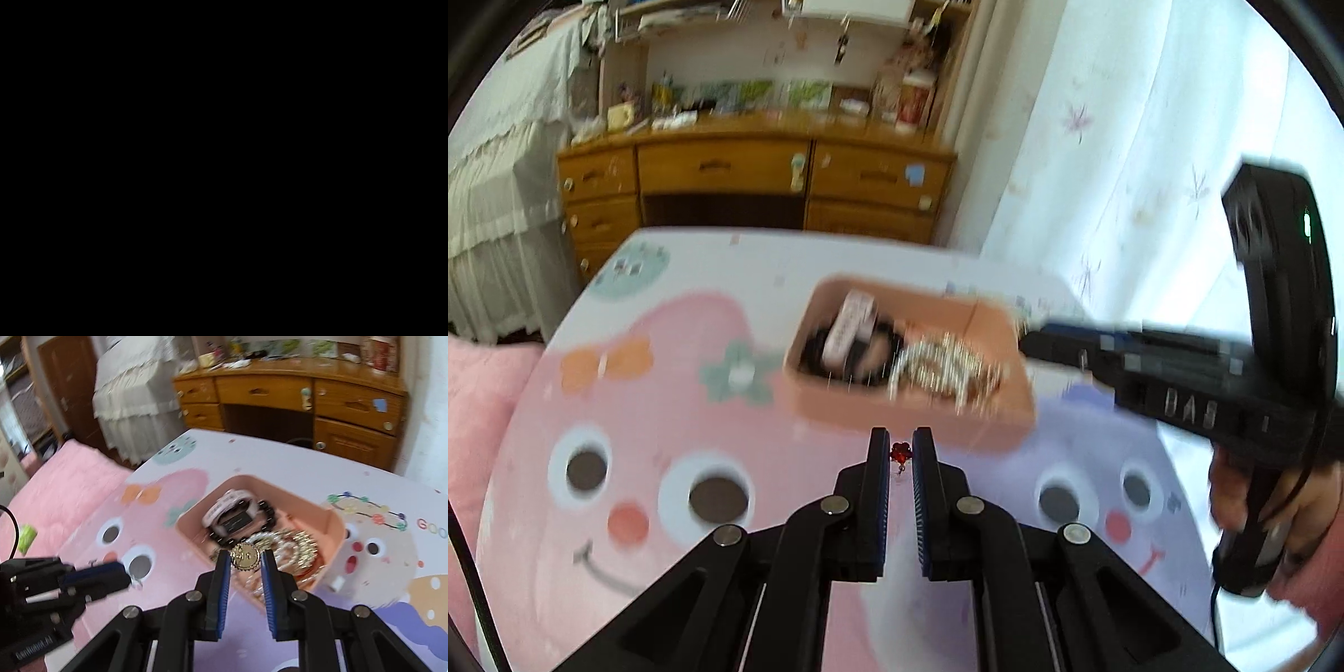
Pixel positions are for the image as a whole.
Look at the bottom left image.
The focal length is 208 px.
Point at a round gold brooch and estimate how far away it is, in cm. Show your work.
Location: (245, 556)
Opposite edges: (244, 571), (245, 541)
Span in pixels = √((245 − 244)² + (571 − 541)²) = 30 px
Actual span ≈ 1.9 cm
Distance from the camera = focal length × actual span ÷ span in pixels = 208 × 1.9 ÷ 30 = 13.2 cm
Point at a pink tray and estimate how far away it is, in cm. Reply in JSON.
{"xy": [333, 525], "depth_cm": 22.8}
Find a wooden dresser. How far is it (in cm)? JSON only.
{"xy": [346, 404], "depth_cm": 62.3}
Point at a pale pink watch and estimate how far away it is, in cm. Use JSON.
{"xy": [226, 507], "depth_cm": 24.3}
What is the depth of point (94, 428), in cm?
246.9
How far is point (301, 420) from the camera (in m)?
1.141
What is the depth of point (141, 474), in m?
0.434
